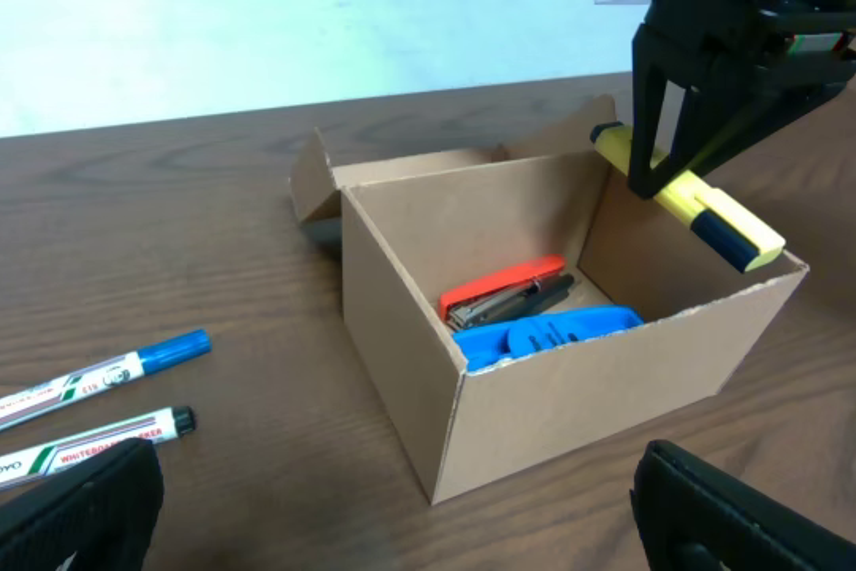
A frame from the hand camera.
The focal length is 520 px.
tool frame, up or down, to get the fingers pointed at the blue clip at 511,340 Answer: down
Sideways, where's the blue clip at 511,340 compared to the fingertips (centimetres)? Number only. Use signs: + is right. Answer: 7
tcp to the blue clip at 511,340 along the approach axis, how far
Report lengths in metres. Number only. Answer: 0.18
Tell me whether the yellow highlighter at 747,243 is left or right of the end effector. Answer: right
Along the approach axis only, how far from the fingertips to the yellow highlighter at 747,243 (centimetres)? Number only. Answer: 15
